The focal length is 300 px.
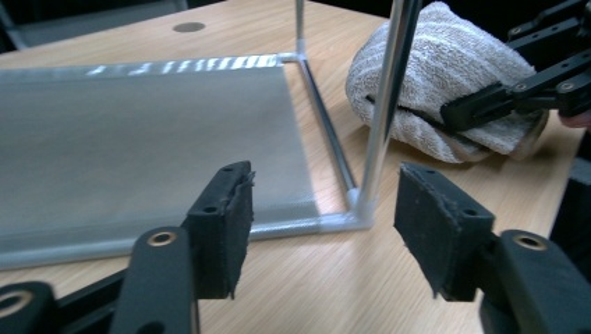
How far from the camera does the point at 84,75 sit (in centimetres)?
35.6

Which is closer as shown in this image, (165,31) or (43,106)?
(43,106)

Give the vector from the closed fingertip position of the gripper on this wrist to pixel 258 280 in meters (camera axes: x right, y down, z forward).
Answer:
(-0.031, 0.056, 0.055)

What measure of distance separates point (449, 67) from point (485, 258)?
16.4cm

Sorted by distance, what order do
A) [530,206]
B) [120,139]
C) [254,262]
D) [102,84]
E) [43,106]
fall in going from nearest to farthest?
1. [254,262]
2. [530,206]
3. [120,139]
4. [43,106]
5. [102,84]

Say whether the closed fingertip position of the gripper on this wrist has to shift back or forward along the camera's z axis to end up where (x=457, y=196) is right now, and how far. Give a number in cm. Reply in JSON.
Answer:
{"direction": "back", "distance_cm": 3.5}

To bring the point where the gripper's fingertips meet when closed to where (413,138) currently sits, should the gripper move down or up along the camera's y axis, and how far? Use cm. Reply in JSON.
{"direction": "up", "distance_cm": 2.9}

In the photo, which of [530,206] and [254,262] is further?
[530,206]

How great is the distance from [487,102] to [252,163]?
0.17 metres

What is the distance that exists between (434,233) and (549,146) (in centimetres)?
25.5

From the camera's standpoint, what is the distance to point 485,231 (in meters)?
0.07

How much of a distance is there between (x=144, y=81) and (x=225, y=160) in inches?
7.13

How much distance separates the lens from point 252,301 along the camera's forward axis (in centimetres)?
16.0

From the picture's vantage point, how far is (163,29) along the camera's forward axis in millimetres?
474

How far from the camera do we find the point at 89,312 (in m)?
0.06

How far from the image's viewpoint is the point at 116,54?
40.4 cm

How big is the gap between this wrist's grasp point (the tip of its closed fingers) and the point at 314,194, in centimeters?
10.3

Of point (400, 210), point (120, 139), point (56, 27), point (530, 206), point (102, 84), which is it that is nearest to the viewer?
point (400, 210)

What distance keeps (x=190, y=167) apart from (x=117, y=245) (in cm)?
7.6

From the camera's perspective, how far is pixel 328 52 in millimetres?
408

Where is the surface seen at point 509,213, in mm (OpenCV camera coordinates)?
(145, 31, 204)

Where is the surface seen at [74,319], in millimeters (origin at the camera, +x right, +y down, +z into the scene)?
(-45, 31, 61)

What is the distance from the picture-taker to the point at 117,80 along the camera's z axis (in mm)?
349

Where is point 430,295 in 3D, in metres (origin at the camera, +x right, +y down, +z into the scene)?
(0.072, 0.069, 0.162)

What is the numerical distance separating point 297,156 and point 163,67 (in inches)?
9.07

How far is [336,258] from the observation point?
17.9 cm

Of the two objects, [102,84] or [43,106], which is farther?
[102,84]
